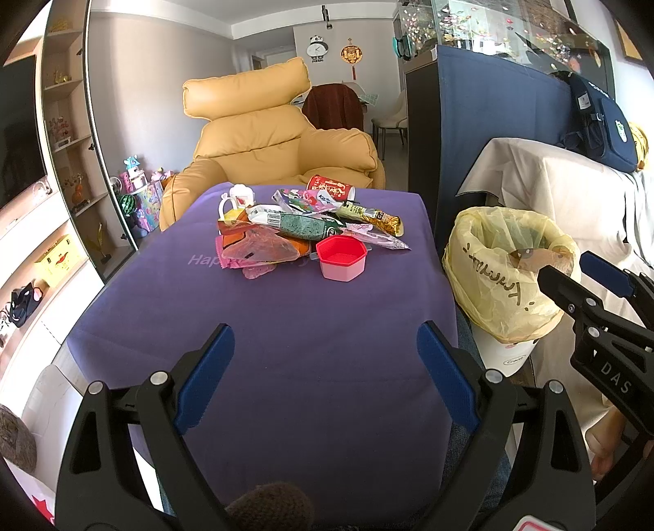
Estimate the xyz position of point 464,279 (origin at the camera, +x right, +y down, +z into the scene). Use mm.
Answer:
(211, 28, 336)

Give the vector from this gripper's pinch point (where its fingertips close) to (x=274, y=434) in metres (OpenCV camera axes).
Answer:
(-0.043, 0.116, 0.047)

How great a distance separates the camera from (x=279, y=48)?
373.6cm

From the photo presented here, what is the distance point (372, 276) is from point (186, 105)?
1216 millimetres

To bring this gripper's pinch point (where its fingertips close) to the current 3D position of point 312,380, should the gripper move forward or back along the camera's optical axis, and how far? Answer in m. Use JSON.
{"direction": "forward", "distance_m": 0.091}

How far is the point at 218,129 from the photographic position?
99.4 centimetres

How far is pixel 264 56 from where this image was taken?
409.5 cm

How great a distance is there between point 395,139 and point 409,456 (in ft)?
12.483

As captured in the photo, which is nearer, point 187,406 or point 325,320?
point 187,406

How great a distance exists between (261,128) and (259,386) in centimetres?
112.2

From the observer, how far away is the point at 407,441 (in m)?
0.160

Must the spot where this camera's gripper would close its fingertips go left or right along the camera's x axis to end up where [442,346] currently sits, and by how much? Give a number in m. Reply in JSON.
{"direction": "right", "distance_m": 0.047}

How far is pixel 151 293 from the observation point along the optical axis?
33.3 centimetres

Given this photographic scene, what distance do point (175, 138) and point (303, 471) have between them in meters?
3.150

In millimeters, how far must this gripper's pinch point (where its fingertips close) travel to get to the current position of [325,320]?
154

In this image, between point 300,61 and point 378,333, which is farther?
point 300,61

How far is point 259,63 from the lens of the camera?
4.303m

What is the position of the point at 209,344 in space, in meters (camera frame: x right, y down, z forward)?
(-0.045, 0.033, 0.088)

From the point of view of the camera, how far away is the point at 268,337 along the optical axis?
0.870 ft

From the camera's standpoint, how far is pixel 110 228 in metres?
1.451

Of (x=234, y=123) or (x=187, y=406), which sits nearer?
(x=187, y=406)

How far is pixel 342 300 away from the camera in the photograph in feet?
1.000

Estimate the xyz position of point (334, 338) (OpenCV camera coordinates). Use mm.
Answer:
(11, 83, 259)

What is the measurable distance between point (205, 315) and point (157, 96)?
293.2 cm

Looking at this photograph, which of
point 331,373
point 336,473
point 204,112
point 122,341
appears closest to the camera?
point 336,473

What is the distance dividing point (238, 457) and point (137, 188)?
2.353m

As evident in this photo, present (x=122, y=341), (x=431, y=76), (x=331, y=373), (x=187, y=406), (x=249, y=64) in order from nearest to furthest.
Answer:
(x=187, y=406)
(x=331, y=373)
(x=122, y=341)
(x=431, y=76)
(x=249, y=64)
